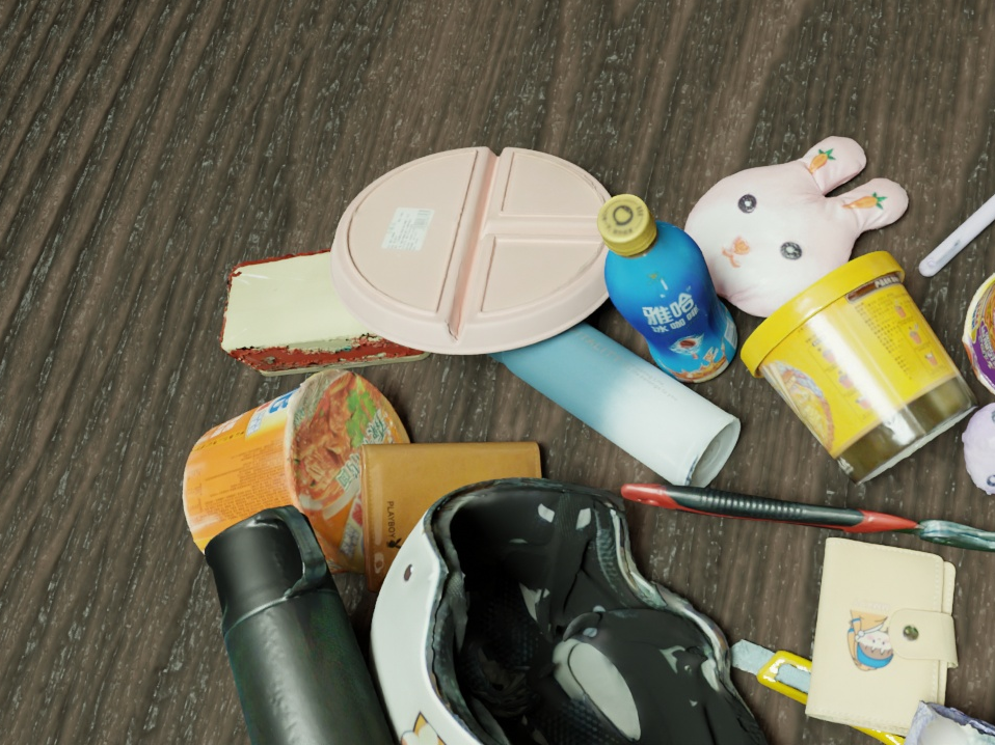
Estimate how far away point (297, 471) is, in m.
0.65
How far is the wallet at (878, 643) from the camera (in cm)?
60.2
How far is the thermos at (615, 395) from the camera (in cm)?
69.6
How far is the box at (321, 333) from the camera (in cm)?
77.8
